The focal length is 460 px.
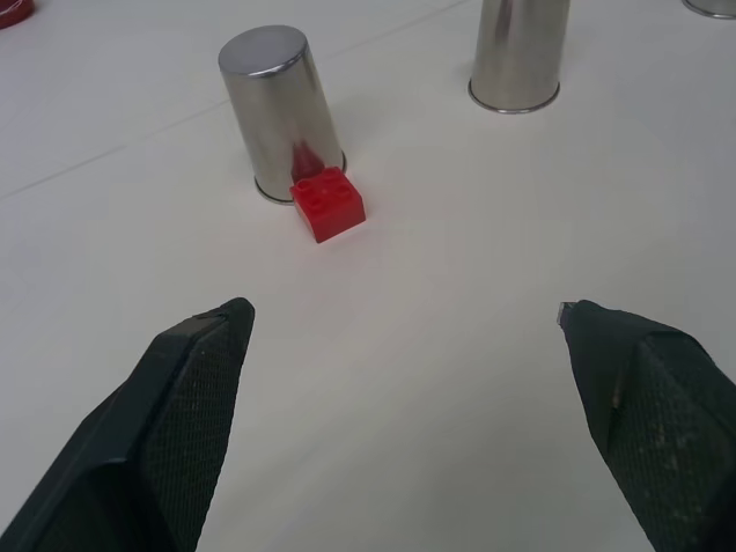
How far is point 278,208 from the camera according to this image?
0.274 metres

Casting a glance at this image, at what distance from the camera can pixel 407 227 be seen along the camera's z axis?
25.2 centimetres

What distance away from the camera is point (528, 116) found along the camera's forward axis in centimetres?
29.1

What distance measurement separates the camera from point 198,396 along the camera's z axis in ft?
0.234

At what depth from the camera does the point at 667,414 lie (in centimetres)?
6.6

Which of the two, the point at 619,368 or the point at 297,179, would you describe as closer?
the point at 619,368

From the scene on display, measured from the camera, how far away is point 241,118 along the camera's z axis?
0.243 metres

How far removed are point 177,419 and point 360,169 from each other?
0.237m

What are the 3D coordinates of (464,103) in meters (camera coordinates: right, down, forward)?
(0.065, -0.116, 0.307)

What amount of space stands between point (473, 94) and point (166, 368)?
0.293m

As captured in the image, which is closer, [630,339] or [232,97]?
[630,339]

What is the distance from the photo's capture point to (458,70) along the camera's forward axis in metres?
0.328

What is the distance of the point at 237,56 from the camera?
9.06 inches

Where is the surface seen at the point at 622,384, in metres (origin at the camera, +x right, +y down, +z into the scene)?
(0.043, 0.018, 0.076)

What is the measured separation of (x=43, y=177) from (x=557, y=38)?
1.176 feet

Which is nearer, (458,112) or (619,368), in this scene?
(619,368)

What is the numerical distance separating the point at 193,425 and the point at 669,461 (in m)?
0.071

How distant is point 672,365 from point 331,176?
0.696ft

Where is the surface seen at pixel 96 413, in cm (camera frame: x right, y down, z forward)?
(-3.8, 1.9, 6.3)

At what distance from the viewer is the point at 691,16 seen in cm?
32.5

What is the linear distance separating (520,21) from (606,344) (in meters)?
0.236
